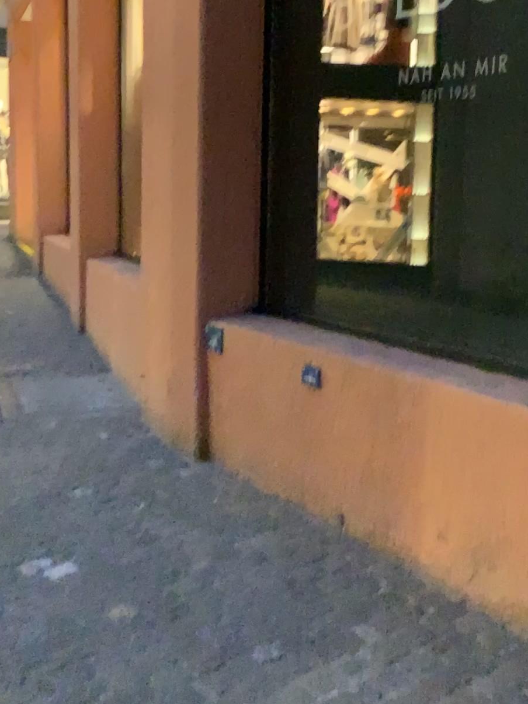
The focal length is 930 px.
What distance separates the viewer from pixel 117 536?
344 centimetres

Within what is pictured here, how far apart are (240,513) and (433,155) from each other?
153 cm

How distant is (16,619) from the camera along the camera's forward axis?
9.37 feet

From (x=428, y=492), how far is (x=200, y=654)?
0.87 meters

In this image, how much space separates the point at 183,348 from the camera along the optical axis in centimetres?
429

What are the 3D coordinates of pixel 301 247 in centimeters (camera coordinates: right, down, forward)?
(16, -45, 401)

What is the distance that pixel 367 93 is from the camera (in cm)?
351

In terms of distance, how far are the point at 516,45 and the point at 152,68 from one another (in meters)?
2.06

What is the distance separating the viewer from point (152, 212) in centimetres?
453

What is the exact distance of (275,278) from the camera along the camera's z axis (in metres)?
4.18

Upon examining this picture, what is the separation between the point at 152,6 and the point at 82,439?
2.06 metres

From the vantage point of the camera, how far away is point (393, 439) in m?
3.10

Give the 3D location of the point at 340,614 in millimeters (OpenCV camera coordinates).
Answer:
(227, 771, 2777)

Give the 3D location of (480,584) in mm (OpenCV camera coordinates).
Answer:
(649, 693, 2791)

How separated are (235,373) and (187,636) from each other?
57.0 inches

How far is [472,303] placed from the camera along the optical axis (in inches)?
123

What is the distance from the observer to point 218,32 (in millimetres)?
3916
